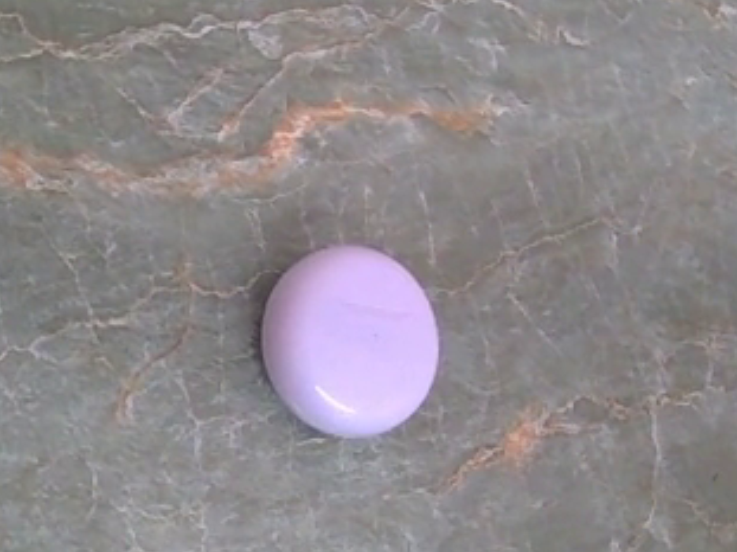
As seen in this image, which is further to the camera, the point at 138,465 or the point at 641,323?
the point at 641,323

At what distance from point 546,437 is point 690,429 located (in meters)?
0.070

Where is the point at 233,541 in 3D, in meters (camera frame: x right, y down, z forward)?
(-0.033, 0.066, 0.224)

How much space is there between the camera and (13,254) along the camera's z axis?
0.691 ft

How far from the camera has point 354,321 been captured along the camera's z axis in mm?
233

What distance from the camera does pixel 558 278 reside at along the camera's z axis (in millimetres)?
305

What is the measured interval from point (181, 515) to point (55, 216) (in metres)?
0.076

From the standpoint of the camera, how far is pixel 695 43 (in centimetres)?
37.3

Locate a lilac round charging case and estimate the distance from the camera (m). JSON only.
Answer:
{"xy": [349, 344], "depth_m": 0.231}

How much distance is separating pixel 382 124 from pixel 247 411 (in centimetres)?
9.6

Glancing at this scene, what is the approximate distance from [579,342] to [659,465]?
53 millimetres

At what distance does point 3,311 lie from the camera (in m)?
0.206

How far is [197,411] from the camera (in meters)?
0.227

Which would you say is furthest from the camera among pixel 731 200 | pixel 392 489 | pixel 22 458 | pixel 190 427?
pixel 731 200

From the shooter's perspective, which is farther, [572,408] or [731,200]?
[731,200]

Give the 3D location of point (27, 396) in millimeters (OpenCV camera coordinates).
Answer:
(-77, 27, 205)

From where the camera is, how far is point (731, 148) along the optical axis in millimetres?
373

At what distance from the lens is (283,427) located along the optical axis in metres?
0.239
